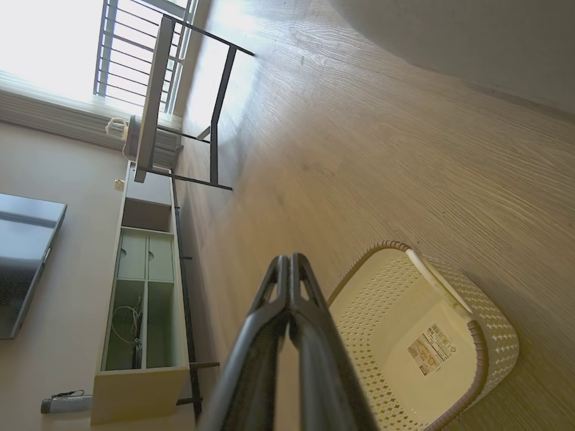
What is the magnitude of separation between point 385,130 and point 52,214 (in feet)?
7.440

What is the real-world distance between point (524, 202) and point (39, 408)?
184.5 cm

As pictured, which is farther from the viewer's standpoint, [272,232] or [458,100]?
[272,232]

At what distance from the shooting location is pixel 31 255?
1661mm

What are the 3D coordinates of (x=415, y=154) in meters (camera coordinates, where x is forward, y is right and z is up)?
(0.580, 0.253, 0.121)

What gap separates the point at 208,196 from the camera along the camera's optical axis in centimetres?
192.4

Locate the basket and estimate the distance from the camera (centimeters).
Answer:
(494, 341), 32.7 centimeters

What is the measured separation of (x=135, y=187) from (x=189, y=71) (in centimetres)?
154.7

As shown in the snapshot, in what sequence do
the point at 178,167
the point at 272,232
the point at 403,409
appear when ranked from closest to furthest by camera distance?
the point at 403,409 → the point at 272,232 → the point at 178,167

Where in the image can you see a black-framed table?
(168, 102)

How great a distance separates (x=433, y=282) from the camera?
1.139ft

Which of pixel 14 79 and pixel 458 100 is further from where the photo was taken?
pixel 14 79

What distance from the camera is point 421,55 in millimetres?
320

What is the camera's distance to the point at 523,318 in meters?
0.390

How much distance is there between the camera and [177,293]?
5.170 ft

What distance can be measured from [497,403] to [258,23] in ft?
5.915

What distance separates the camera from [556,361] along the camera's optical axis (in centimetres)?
35.0

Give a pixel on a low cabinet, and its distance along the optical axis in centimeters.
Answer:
(144, 318), 148.7 centimeters

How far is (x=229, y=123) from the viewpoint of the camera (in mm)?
1771

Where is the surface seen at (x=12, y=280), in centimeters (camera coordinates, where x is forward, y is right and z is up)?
(150.0, -143.6, -34.0)
